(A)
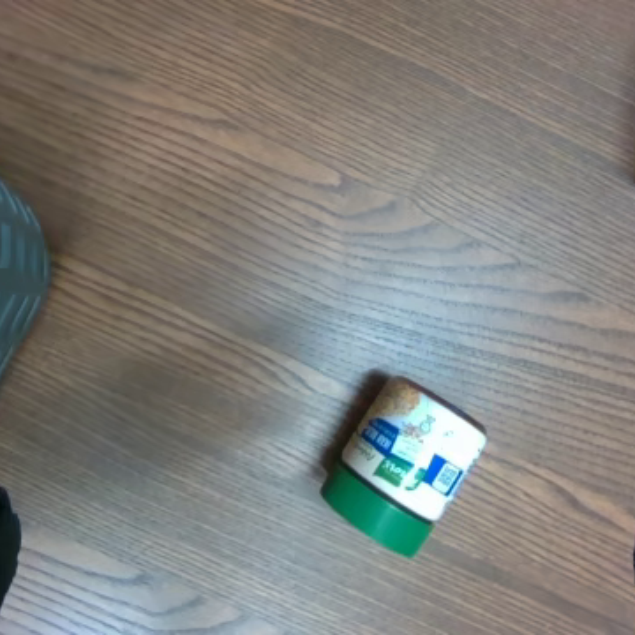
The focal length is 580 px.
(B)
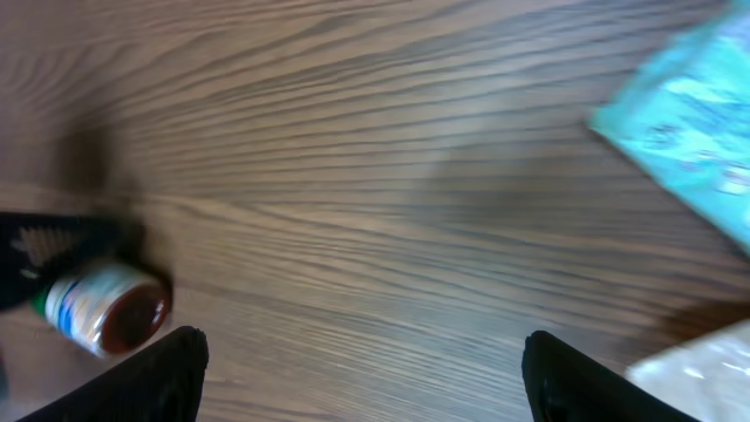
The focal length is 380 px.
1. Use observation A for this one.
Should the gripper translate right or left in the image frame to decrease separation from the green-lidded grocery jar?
Right.
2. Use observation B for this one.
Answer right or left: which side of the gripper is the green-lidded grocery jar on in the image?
Left.
